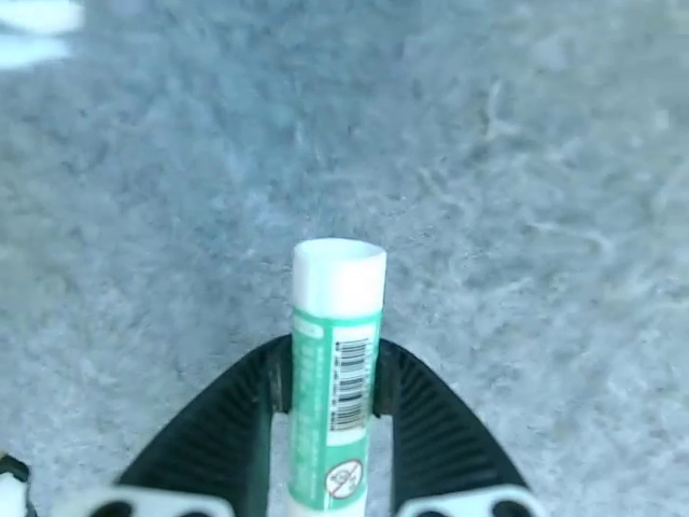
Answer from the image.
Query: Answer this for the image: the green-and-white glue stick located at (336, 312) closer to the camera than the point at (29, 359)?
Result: yes
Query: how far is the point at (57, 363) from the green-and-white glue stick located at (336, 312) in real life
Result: ~13.2 cm
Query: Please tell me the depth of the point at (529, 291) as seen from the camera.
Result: ~16.8 cm
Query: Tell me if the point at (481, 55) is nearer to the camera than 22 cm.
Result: yes
